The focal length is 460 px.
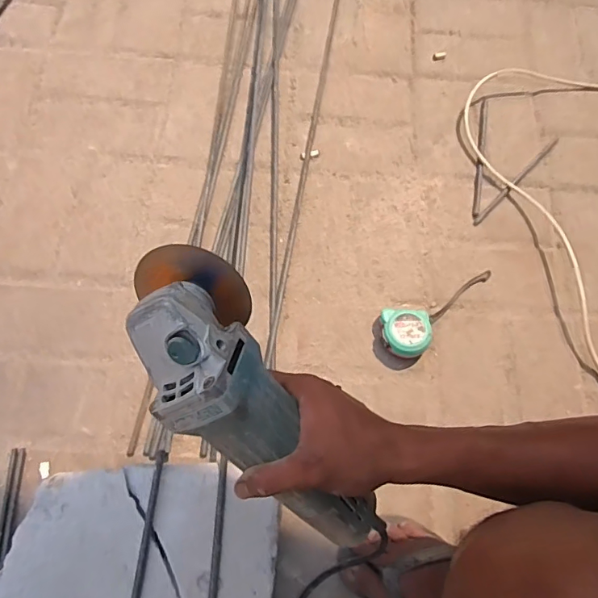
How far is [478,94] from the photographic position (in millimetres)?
790

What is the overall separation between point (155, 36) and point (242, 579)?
2.805 ft

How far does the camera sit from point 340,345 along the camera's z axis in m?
0.643

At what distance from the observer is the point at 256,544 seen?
0.500 m

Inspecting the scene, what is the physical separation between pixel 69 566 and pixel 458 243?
0.643 metres

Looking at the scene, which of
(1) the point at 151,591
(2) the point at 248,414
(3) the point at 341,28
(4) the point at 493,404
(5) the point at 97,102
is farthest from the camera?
(3) the point at 341,28

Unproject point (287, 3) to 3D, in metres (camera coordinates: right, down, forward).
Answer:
(-0.021, -0.560, 0.870)

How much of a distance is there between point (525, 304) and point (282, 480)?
1.716 ft

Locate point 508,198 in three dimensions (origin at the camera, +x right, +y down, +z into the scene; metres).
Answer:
(0.337, -0.162, 0.734)

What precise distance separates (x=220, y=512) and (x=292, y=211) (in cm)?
42.9

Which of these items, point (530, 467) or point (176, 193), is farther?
point (176, 193)

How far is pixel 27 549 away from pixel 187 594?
6.78 inches

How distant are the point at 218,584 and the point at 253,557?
4.3 cm

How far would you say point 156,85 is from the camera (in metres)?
0.786

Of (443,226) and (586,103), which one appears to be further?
(586,103)

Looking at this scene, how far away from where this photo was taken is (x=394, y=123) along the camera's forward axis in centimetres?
78.5

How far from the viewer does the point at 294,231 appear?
27.76 inches

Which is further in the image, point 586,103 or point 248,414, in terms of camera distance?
point 586,103

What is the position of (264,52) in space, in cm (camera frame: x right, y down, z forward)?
(-6.1, -43.8, 81.9)

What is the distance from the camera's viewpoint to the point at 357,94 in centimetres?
80.7

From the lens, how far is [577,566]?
18.9 cm

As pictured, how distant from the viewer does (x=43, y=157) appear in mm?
734

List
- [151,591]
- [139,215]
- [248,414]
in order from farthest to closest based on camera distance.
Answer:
1. [139,215]
2. [151,591]
3. [248,414]
